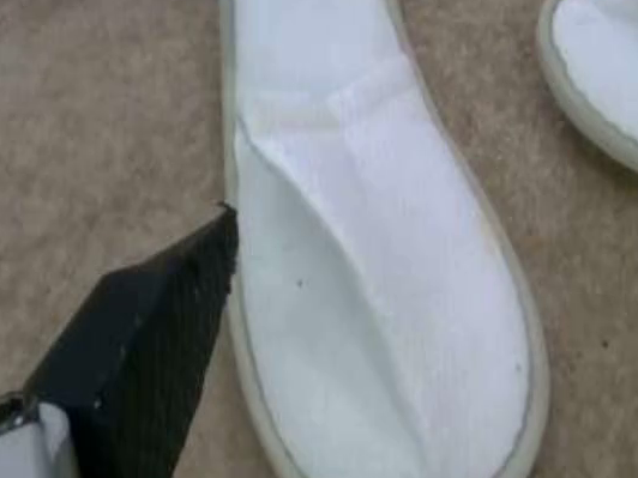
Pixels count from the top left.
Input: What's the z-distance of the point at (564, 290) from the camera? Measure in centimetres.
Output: Around 22 centimetres.
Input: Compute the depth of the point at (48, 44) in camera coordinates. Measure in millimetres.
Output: Around 318 millimetres.
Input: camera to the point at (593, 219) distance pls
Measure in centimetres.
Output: Around 24 centimetres.
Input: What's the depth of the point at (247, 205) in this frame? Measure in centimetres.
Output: Around 23 centimetres.
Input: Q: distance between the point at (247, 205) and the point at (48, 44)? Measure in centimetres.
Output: Around 15 centimetres.
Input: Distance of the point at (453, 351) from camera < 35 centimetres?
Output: Yes.
